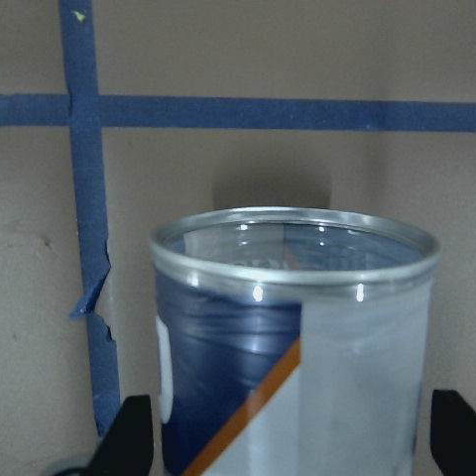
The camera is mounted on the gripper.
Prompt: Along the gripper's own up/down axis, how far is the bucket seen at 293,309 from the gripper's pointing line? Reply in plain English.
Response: In the gripper frame, the vertical correction needed to align with the bucket seen at 293,309 is 4.7 centimetres up.

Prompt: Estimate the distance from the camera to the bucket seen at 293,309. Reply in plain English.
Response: The image puts the bucket seen at 293,309 at a depth of 10.8 centimetres.

